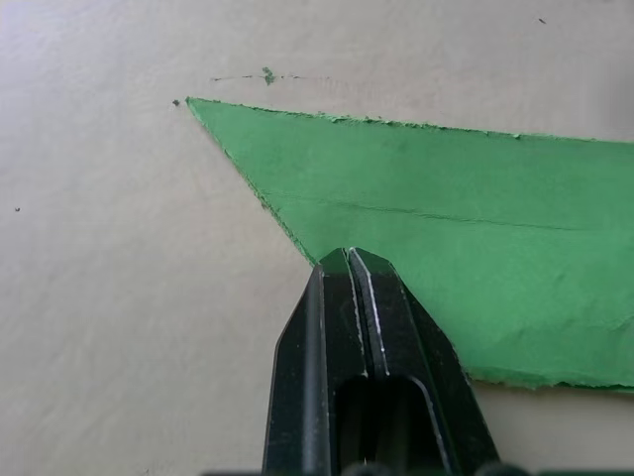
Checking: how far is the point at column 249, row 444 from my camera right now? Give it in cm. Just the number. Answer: 8.6
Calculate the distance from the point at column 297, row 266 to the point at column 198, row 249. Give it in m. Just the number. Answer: 0.027
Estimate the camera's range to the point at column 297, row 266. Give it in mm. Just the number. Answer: 105
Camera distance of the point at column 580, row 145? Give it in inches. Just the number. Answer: 4.8
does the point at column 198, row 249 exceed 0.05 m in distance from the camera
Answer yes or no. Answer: yes
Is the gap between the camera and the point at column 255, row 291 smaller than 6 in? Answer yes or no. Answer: yes
